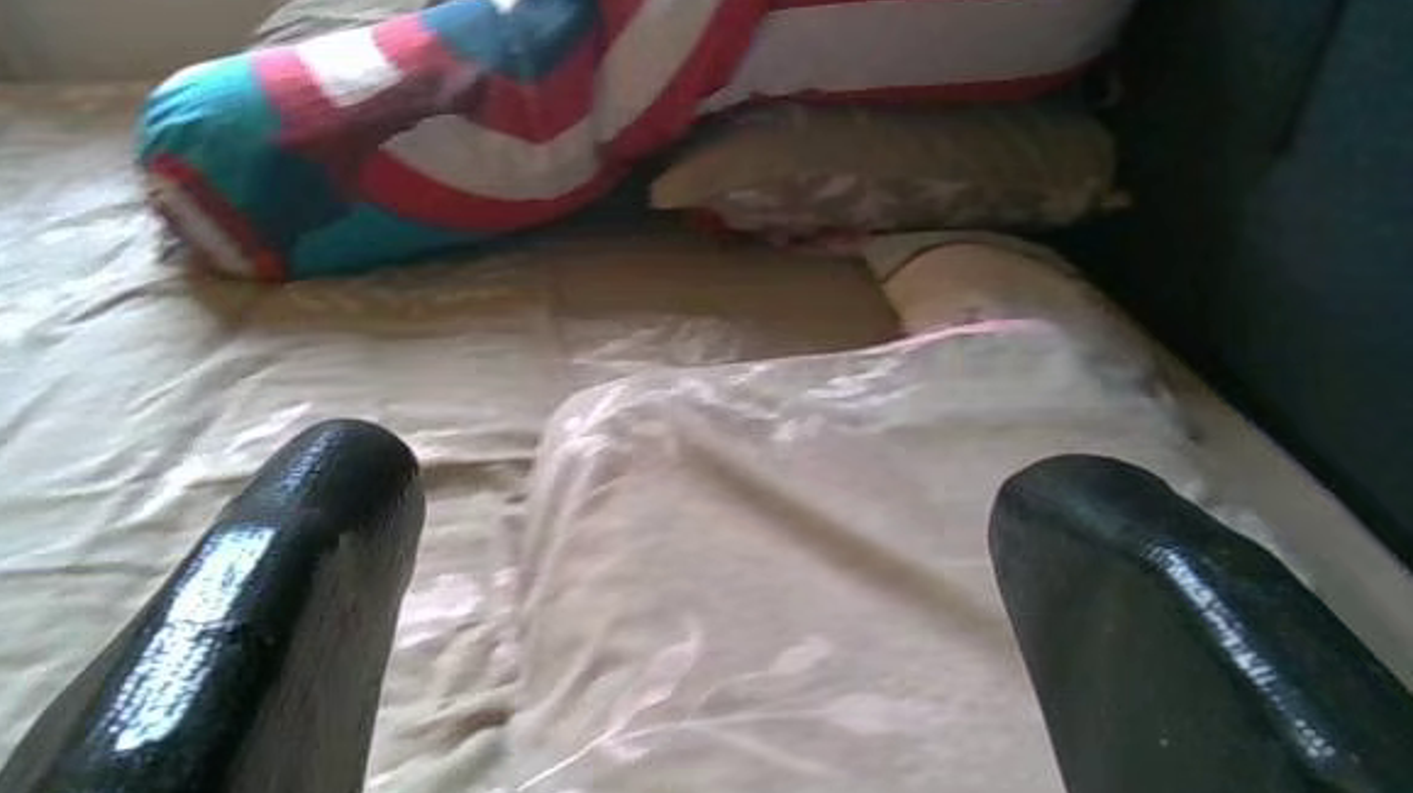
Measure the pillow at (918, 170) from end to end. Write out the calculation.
True size ≈ 39.0 cm
Endpoints: (664, 173), (1111, 168)
Size in pixels = √((1111 - 664)² + (173 - 168)²) = 447 px
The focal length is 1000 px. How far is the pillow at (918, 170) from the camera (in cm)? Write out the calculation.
Distance = focal length · true size / size in pixels = 1000 · 39.0 / 447 = 87.2 cm
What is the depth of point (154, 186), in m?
0.832
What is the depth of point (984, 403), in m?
0.552
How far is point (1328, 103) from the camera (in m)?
0.643
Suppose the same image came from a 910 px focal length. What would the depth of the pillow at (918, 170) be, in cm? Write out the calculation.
Distance = focal length · true size / size in pixels = 910 · 39.0 / 447 = 79.4 cm
